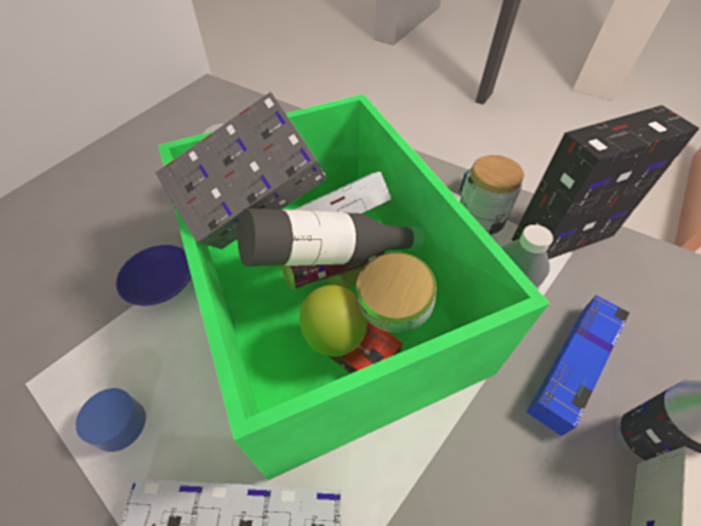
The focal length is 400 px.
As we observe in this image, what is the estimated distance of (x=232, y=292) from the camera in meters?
0.581

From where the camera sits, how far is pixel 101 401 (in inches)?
17.63

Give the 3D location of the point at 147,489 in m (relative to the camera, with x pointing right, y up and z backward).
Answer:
(-0.207, -0.230, -0.403)

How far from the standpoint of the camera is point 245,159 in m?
0.425

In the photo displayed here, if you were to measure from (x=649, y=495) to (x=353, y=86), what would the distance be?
206.7 centimetres

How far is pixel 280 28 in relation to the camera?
252.9 cm

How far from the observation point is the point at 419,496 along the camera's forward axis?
0.433 m

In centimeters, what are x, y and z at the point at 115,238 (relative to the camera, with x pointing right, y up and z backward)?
(-38.6, 4.1, -64.9)

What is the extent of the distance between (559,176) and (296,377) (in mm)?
421

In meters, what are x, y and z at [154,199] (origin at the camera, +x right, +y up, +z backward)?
(-0.349, 0.113, -0.705)

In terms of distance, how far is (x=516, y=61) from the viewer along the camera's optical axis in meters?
2.271

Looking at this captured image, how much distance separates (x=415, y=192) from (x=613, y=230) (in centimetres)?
34.5

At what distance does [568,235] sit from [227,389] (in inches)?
20.02

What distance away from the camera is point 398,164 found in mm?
544

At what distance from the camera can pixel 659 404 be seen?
1.345 feet

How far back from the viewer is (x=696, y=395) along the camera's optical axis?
0.375m

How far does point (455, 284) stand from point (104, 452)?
457 millimetres

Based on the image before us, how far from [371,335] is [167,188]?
0.965ft
